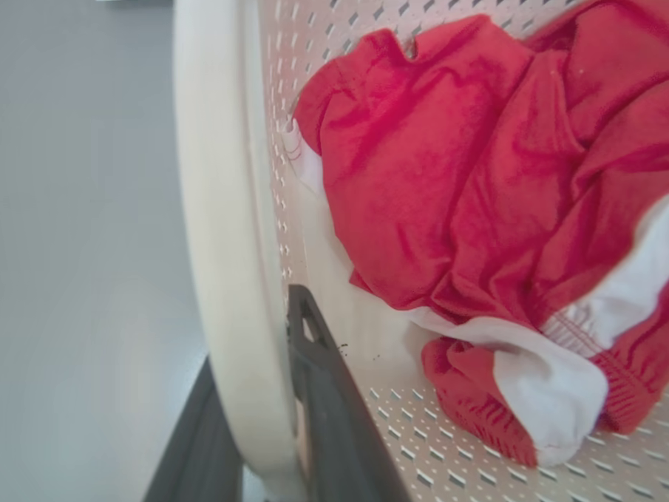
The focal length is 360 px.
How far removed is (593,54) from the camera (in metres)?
0.184

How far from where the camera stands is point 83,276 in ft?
1.032

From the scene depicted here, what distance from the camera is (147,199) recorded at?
0.337 metres

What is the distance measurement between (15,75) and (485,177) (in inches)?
17.16

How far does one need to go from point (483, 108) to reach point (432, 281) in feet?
0.302

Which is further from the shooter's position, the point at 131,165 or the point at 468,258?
the point at 131,165

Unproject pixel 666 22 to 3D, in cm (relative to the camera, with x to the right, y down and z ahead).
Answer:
(14.5, -10.0, 17.4)

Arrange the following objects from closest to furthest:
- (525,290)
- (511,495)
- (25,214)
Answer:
(511,495) < (525,290) < (25,214)

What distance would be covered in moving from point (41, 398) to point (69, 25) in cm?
37.6

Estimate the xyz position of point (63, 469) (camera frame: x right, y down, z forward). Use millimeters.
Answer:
(-254, 206, 290)

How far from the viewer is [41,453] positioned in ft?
0.939

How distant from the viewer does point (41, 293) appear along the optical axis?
30.3cm

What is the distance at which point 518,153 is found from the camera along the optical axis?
186 millimetres

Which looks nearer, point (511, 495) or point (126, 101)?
point (511, 495)

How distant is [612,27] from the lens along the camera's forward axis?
18.2 cm

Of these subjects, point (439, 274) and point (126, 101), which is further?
point (126, 101)

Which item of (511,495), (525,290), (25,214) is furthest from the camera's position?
(25,214)

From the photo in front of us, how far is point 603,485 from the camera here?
0.146 metres

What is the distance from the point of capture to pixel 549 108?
18.2 centimetres

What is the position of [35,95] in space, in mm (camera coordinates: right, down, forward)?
(-298, -159, 321)

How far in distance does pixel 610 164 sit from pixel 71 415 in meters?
0.431

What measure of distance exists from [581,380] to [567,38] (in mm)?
167

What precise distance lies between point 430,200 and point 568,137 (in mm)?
65
